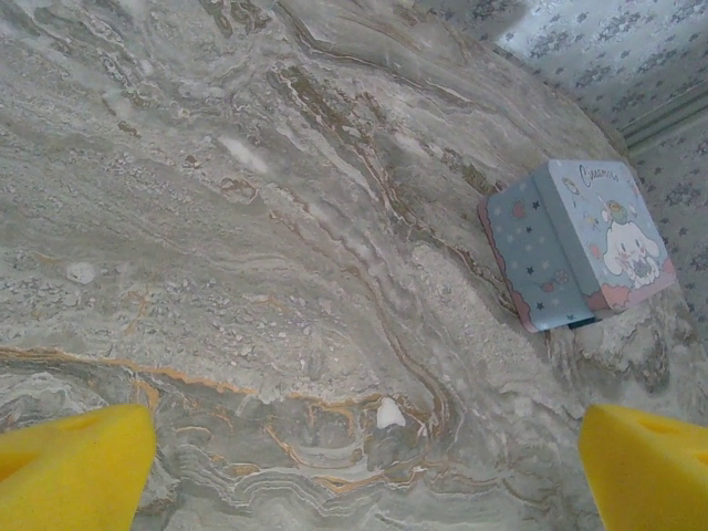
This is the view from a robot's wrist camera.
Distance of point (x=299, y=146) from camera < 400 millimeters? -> yes
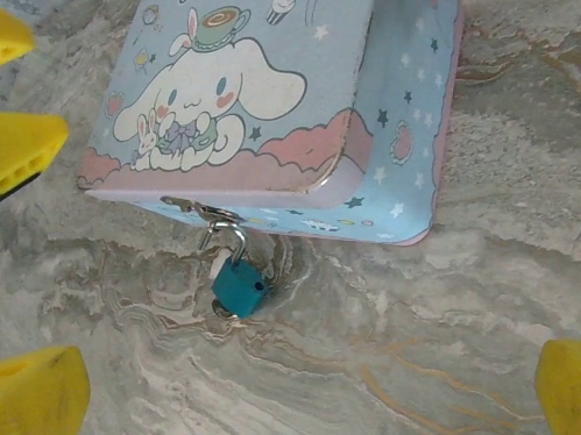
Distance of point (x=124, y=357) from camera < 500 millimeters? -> yes
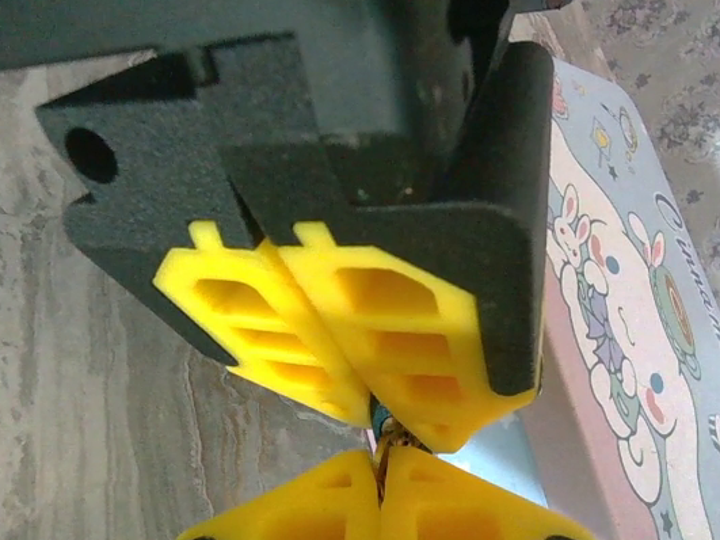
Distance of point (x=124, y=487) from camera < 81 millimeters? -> no
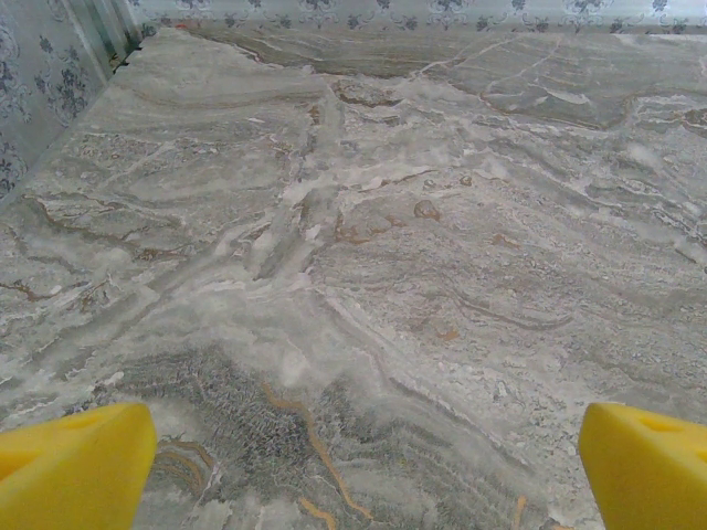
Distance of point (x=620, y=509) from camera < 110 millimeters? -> yes
